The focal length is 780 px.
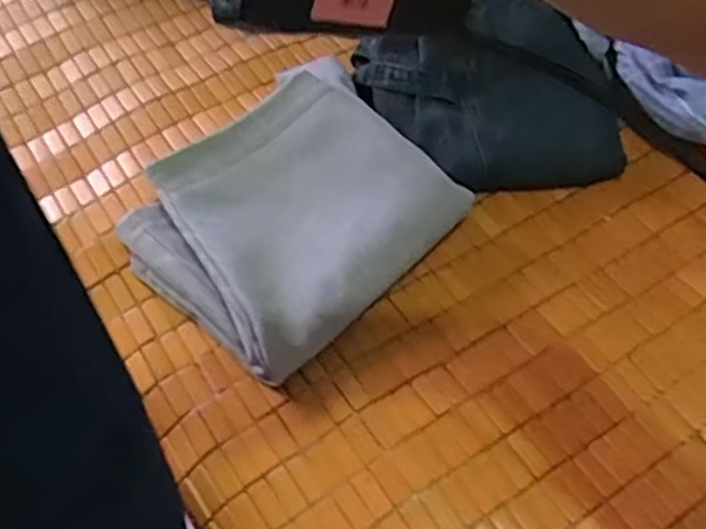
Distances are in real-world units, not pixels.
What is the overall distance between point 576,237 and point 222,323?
1.066 feet

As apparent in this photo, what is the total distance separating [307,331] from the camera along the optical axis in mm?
583

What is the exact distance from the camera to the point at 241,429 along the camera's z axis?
1.896 feet

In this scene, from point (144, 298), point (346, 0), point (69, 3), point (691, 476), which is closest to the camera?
point (346, 0)

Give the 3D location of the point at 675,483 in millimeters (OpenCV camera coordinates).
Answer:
(230, 156, 553)

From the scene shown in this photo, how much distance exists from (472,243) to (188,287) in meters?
0.245

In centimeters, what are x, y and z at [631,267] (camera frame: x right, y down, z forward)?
(24.1, 0.2, 67.1)

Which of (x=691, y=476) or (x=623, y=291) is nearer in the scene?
(x=691, y=476)

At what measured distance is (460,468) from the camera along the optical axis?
0.550 metres

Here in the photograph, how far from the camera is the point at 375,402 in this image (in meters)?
0.583

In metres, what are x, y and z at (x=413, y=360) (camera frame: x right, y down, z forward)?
(0.047, 0.074, 0.604)

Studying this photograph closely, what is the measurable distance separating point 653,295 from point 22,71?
2.091ft

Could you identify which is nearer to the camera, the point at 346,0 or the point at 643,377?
the point at 346,0

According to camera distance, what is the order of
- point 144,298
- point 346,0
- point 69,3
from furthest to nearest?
1. point 69,3
2. point 144,298
3. point 346,0

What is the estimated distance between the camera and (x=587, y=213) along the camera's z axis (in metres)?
0.706

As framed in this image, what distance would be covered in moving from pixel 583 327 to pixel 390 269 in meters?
0.165

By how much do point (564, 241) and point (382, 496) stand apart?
292 millimetres

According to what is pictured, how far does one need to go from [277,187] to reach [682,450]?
371 mm

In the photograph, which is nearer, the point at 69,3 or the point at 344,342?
the point at 344,342

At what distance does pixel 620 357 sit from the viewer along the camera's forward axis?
61.3cm

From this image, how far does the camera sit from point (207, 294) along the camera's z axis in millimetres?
603

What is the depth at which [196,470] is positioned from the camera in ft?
1.875

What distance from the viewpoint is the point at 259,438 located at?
0.574 m
